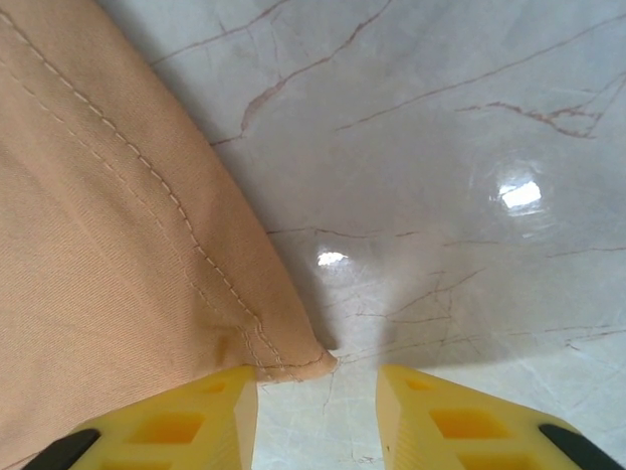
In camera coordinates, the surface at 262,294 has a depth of 84 mm.
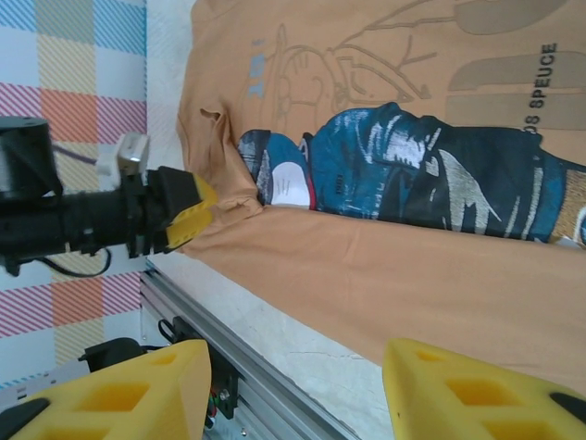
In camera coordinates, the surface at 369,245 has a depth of 271 mm.
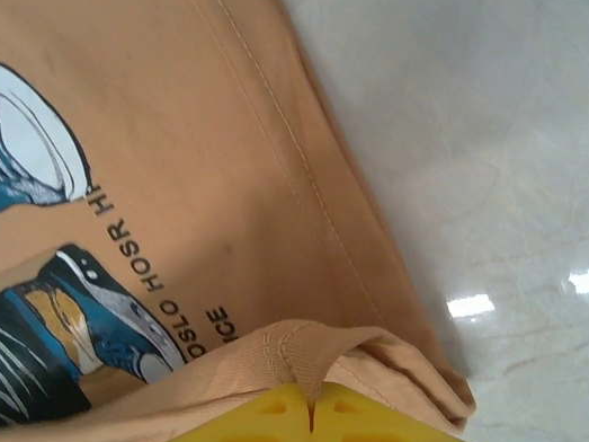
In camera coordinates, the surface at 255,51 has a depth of 120 mm.
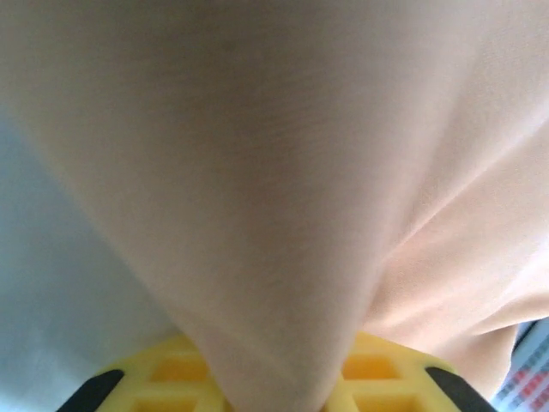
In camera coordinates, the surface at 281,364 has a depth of 62 mm.
